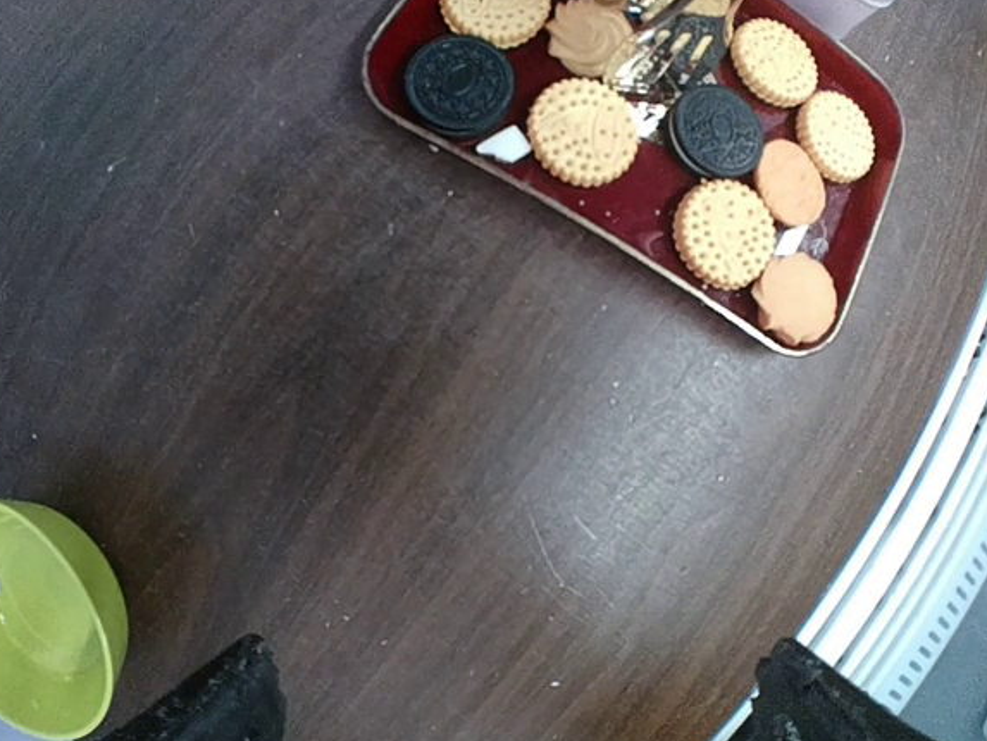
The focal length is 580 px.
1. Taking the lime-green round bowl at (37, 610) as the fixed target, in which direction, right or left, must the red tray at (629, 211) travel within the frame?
left
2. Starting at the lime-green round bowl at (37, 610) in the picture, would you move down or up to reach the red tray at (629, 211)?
up
